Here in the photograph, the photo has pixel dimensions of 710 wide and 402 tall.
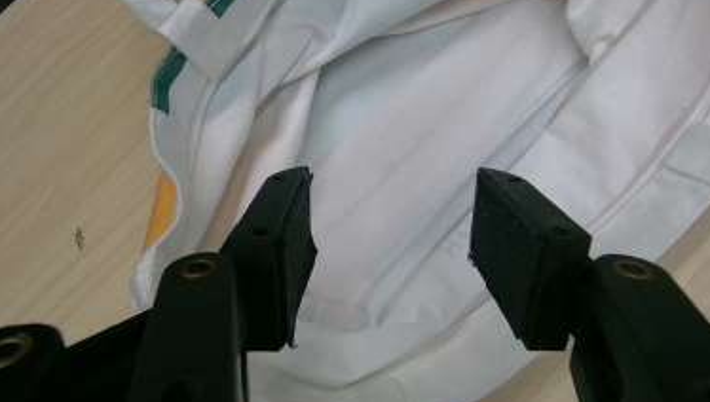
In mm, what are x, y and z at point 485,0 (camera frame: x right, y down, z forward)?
(80, -124, 251)

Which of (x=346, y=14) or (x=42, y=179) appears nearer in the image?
(x=346, y=14)

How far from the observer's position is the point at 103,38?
31.7 centimetres

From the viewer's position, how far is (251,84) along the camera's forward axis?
0.222 meters

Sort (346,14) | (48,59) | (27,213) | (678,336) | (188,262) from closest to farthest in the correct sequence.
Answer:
(678,336)
(188,262)
(346,14)
(27,213)
(48,59)

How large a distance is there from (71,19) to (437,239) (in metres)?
0.336

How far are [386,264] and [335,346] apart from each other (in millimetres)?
56

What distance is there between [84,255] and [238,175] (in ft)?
0.417

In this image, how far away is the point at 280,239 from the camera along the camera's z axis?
0.274 ft

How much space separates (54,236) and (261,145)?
162 mm

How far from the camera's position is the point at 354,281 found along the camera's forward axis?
227mm

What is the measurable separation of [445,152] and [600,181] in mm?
80

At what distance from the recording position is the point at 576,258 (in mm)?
78

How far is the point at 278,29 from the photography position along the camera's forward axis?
231mm

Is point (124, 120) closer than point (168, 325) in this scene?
No

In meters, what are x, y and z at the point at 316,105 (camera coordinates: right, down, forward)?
(-0.024, -0.060, 0.260)

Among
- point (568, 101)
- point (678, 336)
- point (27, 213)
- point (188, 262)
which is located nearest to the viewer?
point (678, 336)

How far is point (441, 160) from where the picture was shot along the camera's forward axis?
9.21 inches

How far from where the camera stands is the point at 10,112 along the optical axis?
12.44 inches

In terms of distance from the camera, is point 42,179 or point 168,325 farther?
point 42,179

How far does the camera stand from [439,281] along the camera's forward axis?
187 mm

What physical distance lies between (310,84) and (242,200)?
0.078 meters

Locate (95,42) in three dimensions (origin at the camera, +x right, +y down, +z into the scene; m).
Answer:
(-0.198, -0.121, 0.318)
